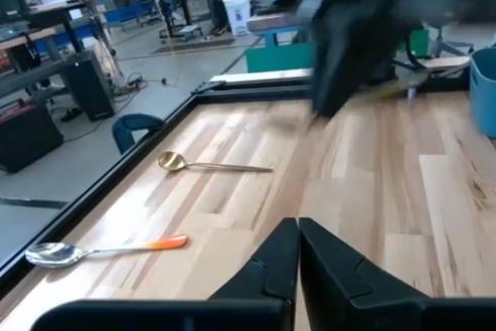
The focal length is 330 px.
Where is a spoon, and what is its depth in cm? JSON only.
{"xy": [46, 255], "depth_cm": 34.3}
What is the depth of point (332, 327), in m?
0.069
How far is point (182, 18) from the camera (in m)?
5.672
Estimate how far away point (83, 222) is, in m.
0.409
